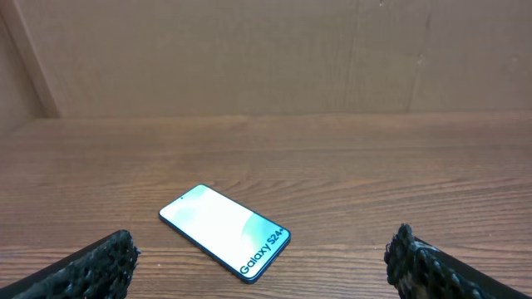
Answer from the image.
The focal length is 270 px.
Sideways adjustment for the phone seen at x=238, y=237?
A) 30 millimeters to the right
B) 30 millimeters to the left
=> B) 30 millimeters to the left
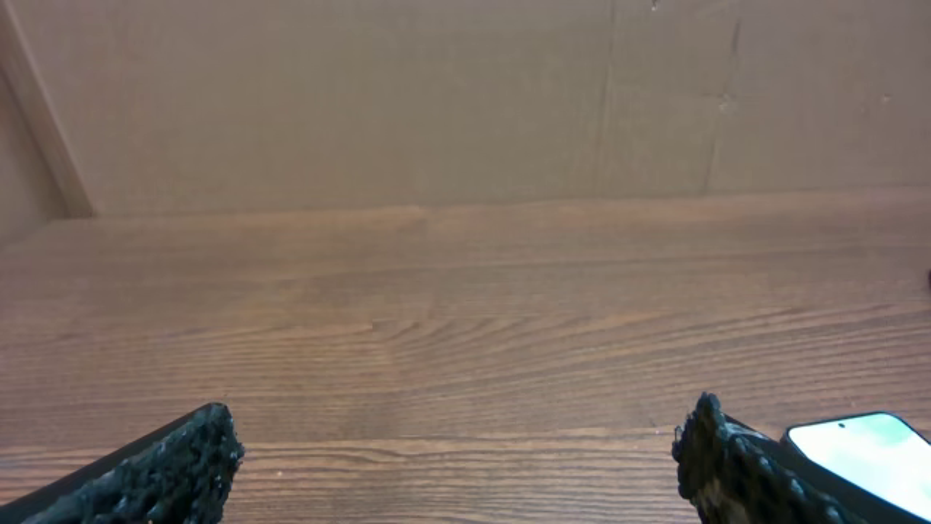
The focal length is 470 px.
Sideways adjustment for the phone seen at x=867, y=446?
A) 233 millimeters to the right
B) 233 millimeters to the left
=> A) 233 millimeters to the right
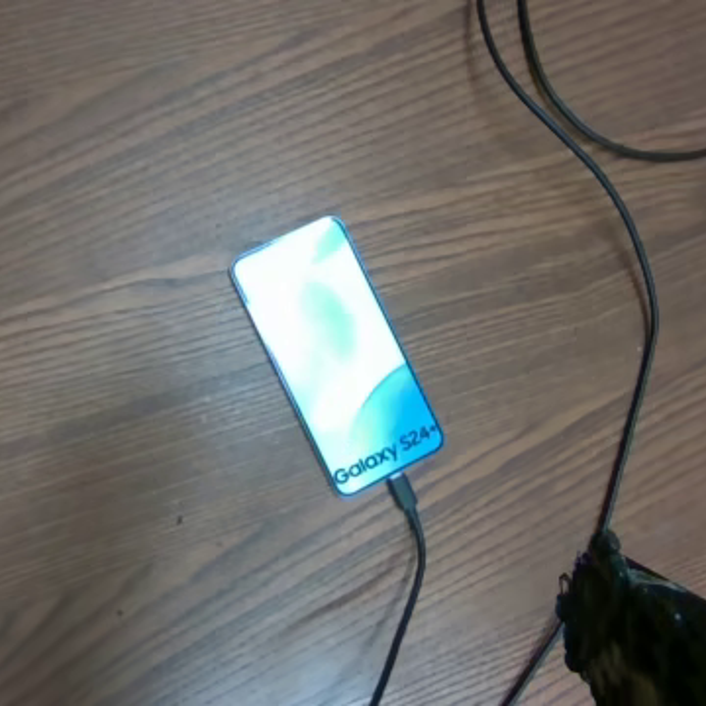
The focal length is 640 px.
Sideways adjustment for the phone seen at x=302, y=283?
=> 14 millimeters to the right
